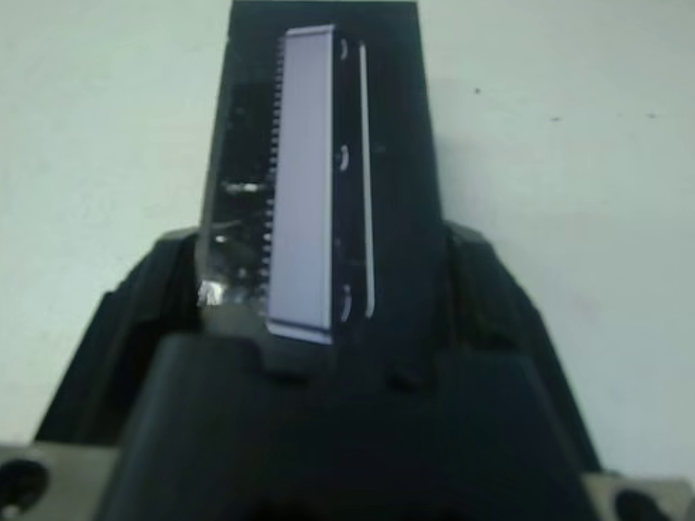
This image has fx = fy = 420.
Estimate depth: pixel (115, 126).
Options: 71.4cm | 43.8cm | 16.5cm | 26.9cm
16.5cm
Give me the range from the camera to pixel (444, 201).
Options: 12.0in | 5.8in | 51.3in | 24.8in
5.8in
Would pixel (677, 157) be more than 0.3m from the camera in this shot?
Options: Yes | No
No
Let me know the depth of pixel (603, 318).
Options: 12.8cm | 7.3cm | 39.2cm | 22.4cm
12.8cm
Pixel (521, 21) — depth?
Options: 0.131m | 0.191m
0.191m
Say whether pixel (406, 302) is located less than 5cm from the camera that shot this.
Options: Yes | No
No
